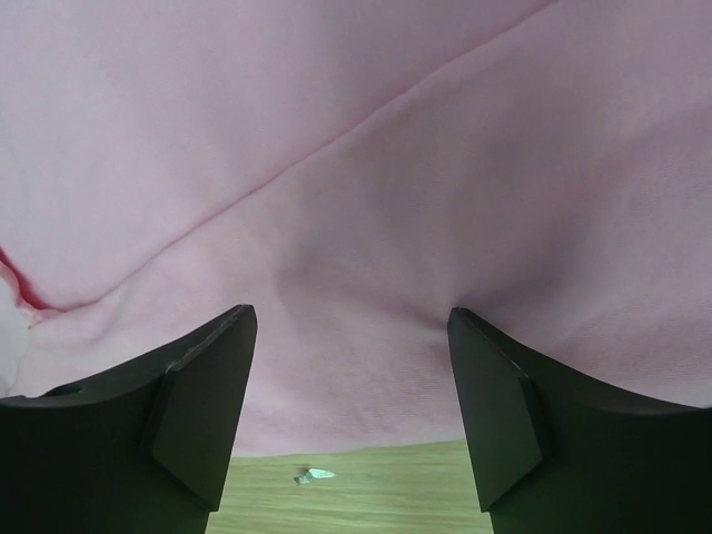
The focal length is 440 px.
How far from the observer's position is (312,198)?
0.513 feet

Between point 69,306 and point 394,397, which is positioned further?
point 69,306

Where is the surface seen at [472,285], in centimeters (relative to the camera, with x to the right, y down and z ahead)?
(3.8, 0.6, 14.6)

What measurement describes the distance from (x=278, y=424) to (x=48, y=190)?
0.542 feet

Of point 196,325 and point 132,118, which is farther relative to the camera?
point 196,325

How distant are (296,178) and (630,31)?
104 mm

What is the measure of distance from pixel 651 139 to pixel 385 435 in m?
0.15

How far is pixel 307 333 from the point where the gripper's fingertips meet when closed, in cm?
4.2

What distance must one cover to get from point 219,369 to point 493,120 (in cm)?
10.1

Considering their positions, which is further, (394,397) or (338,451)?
(338,451)

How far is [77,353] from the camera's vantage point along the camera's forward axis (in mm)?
272

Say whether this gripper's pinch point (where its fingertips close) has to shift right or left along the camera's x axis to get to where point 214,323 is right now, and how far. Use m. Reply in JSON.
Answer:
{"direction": "left", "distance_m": 0.038}

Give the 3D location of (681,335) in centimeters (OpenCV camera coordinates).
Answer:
(9.4, 2.0, 12.5)

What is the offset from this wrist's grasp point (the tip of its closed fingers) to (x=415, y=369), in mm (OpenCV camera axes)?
(26, 23, 22)

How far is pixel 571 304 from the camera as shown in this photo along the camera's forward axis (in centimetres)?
13.5

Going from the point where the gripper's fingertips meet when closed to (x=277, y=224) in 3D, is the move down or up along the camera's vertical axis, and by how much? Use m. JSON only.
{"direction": "up", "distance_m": 0.034}

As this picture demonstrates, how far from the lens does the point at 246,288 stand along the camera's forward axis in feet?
0.62

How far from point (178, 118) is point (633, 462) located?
6.76 inches

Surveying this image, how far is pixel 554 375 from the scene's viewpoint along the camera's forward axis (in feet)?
0.28

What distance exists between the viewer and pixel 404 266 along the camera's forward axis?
0.499ft

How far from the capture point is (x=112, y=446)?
2.56 inches

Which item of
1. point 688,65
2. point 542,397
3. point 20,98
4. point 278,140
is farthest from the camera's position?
point 20,98

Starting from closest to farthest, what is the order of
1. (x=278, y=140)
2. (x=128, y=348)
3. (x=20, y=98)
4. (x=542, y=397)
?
1. (x=542, y=397)
2. (x=278, y=140)
3. (x=20, y=98)
4. (x=128, y=348)

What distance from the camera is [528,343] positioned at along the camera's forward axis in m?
0.15

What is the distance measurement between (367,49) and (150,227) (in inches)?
5.07

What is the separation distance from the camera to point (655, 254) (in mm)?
119

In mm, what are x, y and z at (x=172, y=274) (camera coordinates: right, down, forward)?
(-87, 4, 205)
